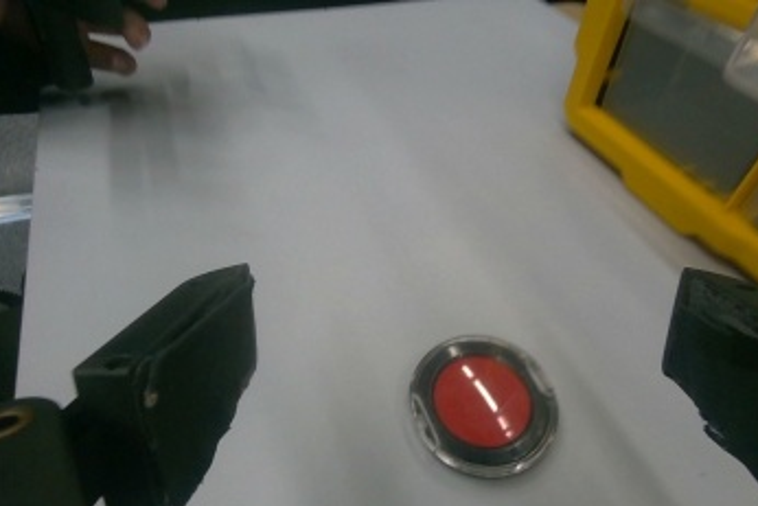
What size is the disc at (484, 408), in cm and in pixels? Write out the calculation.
Physical span ~ 6.1 cm
Opposite edges: (450, 340), (516, 473)
Span in pixels = sqrt((516 - 450)**2 + (473 - 340)**2) = 148 px
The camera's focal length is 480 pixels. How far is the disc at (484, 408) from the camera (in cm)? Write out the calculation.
Depth = focal length * physical span / span in pixels = 480 * 6.1 / 148 = 19.8 cm
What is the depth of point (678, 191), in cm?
27.9
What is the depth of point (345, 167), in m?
0.31
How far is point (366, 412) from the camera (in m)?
0.20
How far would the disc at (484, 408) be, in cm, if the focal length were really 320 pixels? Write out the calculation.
Depth = focal length * physical span / span in pixels = 320 * 6.1 / 148 = 13.2 cm
